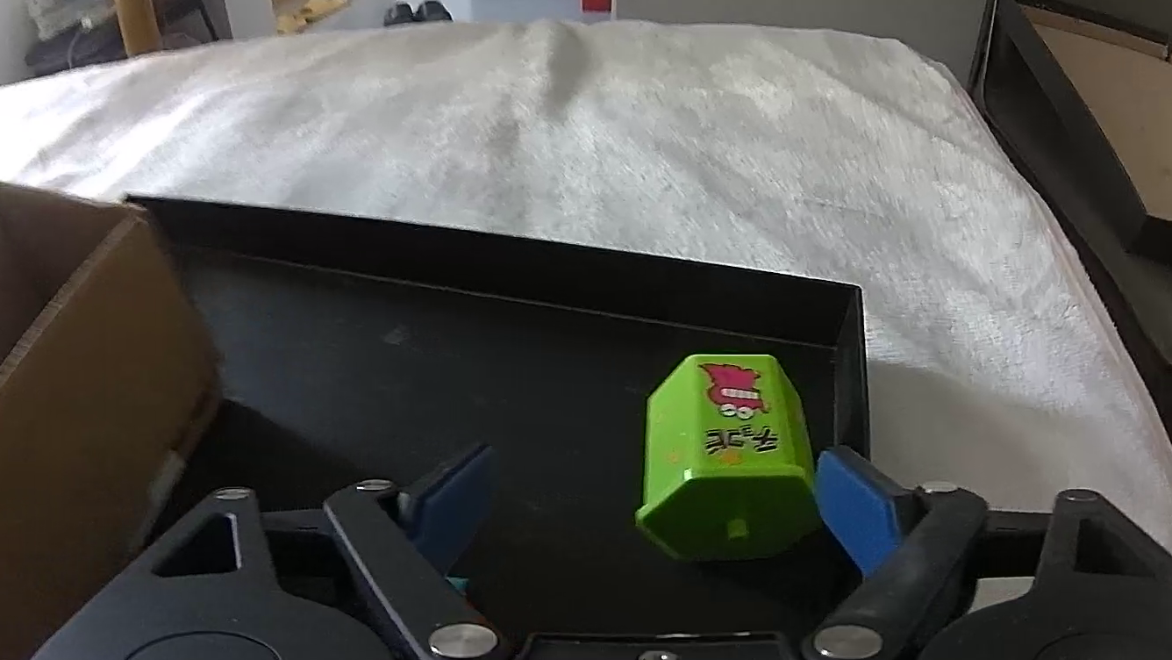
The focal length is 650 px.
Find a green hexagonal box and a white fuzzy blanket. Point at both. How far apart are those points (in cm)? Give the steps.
Green hexagonal box: at (724, 455), depth ≈ 16.5 cm
White fuzzy blanket: at (640, 139), depth ≈ 41.1 cm
Difference in the image plane ≈ 14.3 cm
Depth difference = 41.1 − 16.5 = 24.6 cm
Distance = √(difference in the image plane² + depth difference²) = √(14.3² + 24.6²) = 28.5 cm
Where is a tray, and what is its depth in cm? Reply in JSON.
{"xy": [500, 350], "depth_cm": 25.7}
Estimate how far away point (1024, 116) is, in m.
0.518
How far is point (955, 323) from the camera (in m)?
0.282
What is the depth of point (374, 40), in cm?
58.3
